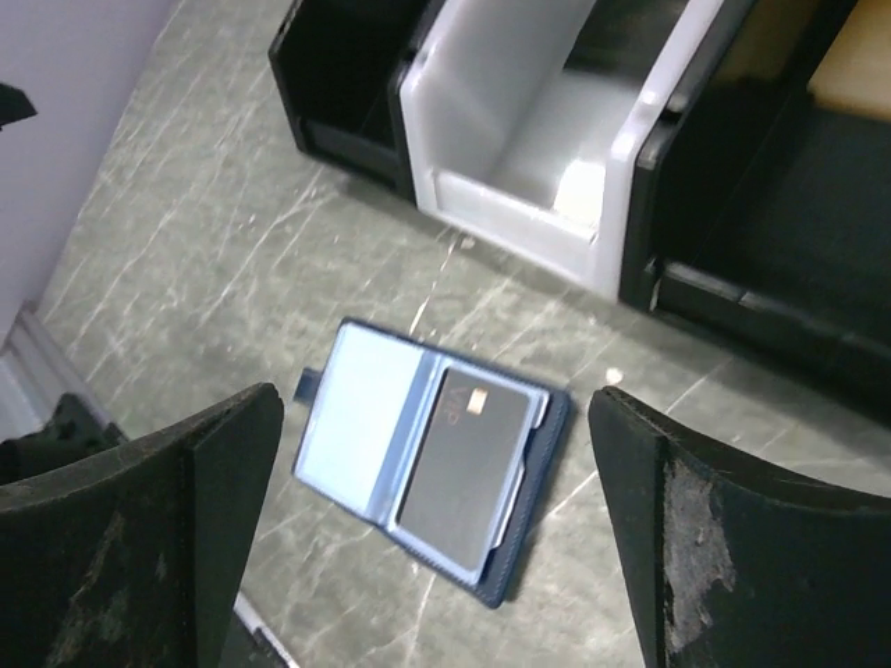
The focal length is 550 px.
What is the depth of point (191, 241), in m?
0.47
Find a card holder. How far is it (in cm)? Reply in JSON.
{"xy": [428, 441], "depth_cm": 28.0}
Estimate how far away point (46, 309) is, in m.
0.60
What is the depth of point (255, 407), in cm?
13.2
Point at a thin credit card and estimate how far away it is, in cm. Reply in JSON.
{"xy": [453, 501], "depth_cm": 26.4}
